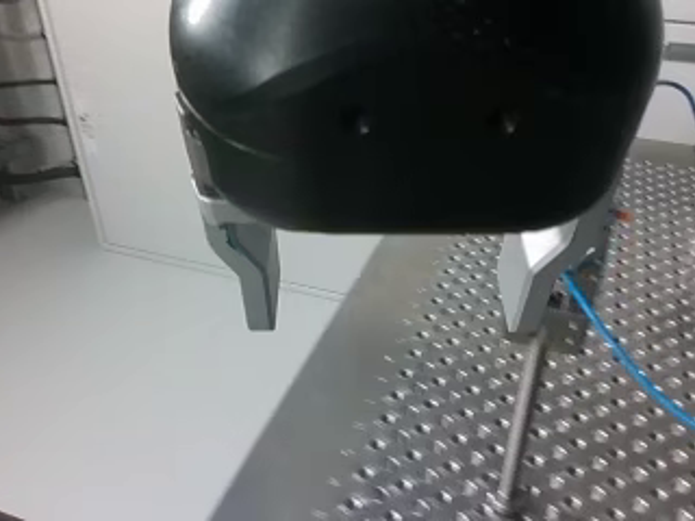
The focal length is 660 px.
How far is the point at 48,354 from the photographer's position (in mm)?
1454

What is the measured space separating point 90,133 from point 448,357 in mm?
1423

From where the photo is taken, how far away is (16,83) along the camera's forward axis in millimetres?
1823

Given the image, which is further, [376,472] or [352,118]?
[376,472]

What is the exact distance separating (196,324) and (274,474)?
1242mm

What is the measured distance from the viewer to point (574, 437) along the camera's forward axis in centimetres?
36.3

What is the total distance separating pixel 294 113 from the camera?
0.079 metres

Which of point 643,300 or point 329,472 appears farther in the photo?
point 643,300

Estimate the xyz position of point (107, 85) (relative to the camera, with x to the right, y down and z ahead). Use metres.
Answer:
(-0.548, -0.399, 1.517)

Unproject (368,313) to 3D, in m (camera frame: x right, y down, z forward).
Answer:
(0.014, 0.037, 0.454)

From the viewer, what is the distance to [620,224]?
561mm

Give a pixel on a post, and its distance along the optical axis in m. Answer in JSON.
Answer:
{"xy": [522, 417], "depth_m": 0.293}

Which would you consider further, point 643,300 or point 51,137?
point 51,137

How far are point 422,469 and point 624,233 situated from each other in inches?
12.20

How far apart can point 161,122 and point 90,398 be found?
0.632 metres

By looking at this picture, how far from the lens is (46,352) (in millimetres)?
1459

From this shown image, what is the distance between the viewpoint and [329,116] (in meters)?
0.079

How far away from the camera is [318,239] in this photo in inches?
60.85
